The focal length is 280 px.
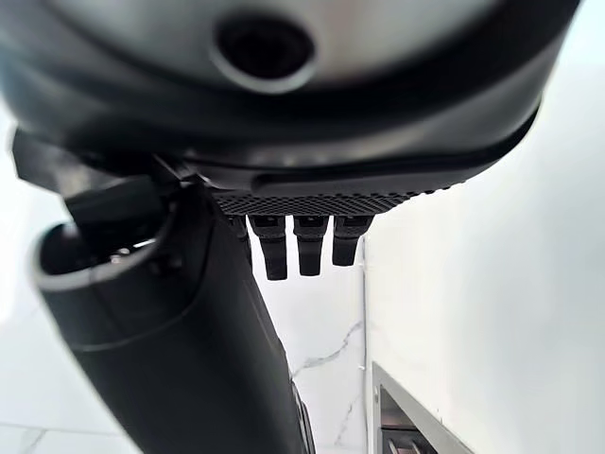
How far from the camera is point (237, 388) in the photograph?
6.6 centimetres

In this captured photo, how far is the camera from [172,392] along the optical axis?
5.8 centimetres

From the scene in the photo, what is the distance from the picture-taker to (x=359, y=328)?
58.5 cm

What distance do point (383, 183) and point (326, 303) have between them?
1.815 ft

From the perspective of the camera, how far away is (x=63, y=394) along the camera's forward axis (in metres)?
0.510

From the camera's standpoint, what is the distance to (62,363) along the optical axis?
0.518 m

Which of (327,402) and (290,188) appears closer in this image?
(290,188)

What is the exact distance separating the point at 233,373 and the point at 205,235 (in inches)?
1.26

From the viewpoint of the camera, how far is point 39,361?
52.1 cm

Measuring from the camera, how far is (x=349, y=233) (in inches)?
5.87

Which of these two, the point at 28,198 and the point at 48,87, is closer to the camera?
the point at 48,87

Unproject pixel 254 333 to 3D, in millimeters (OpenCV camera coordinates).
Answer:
(-12, 24, 71)

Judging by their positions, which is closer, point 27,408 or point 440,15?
point 440,15

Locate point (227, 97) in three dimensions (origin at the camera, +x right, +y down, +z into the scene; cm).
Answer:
(-1.2, -2.3, 4.7)

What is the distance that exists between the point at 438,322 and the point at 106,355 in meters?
0.299

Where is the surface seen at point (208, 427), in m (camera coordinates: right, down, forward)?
(-0.021, 0.042, 0.064)

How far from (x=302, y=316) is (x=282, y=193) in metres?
0.560

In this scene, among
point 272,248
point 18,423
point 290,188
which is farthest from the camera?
point 18,423

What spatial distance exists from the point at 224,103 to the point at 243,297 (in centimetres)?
4.2

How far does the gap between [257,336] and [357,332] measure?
21.81 inches

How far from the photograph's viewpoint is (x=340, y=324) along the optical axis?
0.589 m

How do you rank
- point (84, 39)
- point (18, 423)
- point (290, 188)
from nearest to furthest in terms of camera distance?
1. point (84, 39)
2. point (290, 188)
3. point (18, 423)

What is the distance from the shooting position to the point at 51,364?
1.701ft
